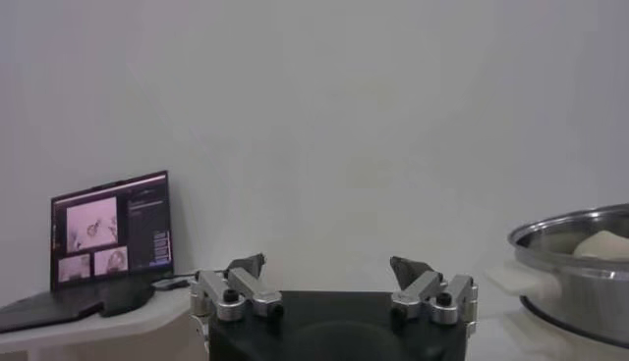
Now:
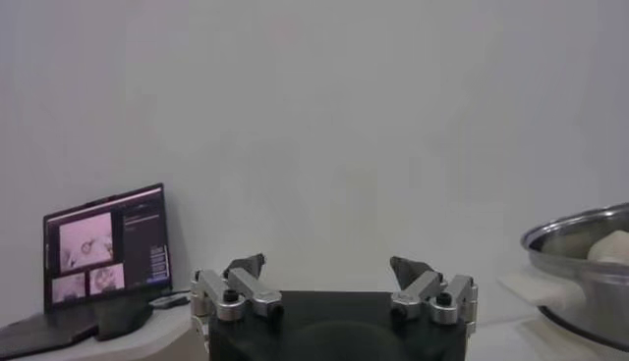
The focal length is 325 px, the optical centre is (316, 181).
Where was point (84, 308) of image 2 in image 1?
[88, 287]
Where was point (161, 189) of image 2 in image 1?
[166, 176]
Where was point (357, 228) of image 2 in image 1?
[354, 220]
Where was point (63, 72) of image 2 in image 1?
[73, 58]
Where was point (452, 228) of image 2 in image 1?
[447, 224]
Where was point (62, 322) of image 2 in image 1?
[67, 299]
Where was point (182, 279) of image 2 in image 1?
[183, 263]
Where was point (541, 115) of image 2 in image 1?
[539, 116]
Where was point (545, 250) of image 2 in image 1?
[532, 247]
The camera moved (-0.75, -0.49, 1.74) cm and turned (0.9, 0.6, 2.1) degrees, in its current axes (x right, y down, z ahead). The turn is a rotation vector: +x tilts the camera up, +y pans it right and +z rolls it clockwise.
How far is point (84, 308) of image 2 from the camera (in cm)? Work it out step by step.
Match in image 1: (88, 287)
Lens distortion: small
Corrected for the turn = (88, 287) rotated by (-0.9, -0.6, -2.1) degrees = (86, 302)
Shift in y = 302 - 308 = -6 px, too small to triangulate
Depth ≈ 70.6 cm
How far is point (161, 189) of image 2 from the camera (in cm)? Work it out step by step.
Match in image 1: (166, 176)
Lens distortion: small
Corrected for the turn = (166, 176) rotated by (-0.9, -0.6, -2.1) degrees = (162, 187)
Shift in y = 187 - 189 = -2 px, too small to triangulate
Depth ≈ 77.5 cm
